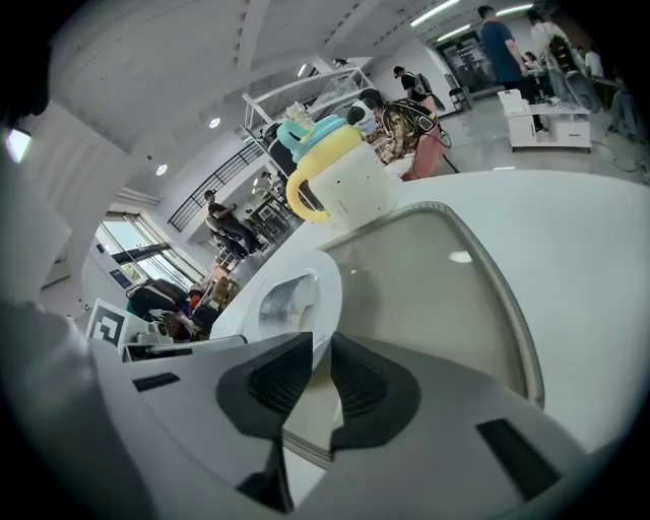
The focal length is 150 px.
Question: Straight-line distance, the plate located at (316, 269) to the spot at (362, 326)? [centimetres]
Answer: About 6.9 centimetres.

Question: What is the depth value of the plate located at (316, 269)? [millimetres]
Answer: About 154 millimetres.

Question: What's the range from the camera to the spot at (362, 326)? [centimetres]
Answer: About 12.6 centimetres.

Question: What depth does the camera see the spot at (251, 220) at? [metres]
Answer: About 3.078 metres.

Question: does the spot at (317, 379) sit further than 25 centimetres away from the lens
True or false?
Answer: False.

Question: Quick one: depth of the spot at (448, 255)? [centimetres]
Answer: About 11.3 centimetres.

